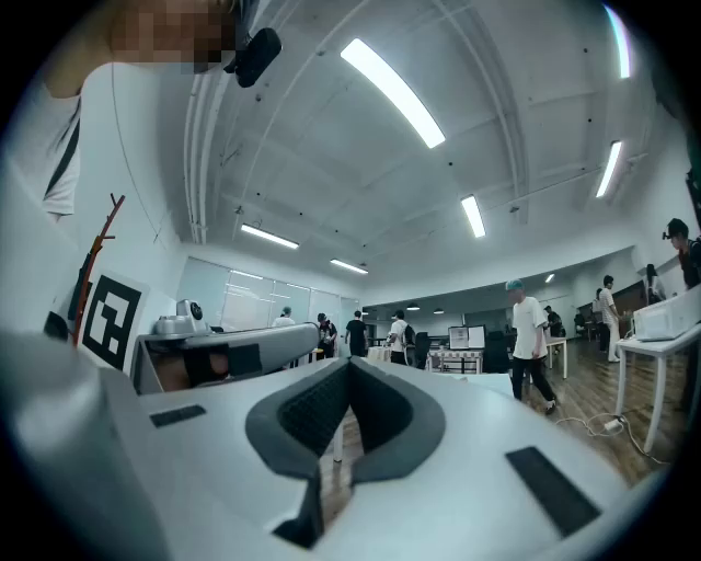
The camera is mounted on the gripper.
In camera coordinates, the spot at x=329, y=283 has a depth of 534.0 cm.
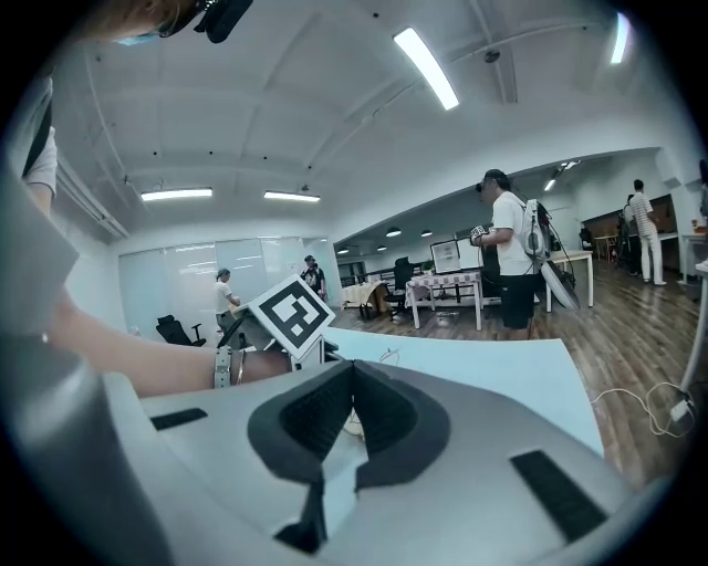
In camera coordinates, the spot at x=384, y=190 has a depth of 355.6 cm.
